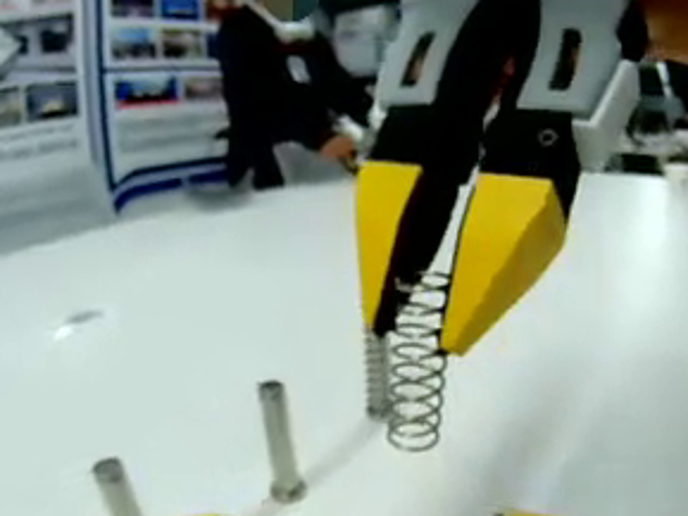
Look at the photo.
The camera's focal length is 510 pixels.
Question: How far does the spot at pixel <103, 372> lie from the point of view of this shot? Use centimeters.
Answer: Somewhere near 34.3 centimeters.

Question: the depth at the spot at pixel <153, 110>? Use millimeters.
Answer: It's roughly 2215 millimeters from the lens.

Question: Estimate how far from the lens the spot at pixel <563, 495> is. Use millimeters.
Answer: I'd say 193 millimeters.

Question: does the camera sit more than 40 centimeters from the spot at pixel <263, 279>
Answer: Yes

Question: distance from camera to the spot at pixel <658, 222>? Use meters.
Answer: 0.744 meters from the camera.

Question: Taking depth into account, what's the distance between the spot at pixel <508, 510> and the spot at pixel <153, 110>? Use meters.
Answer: About 2.392 meters, straight-line.

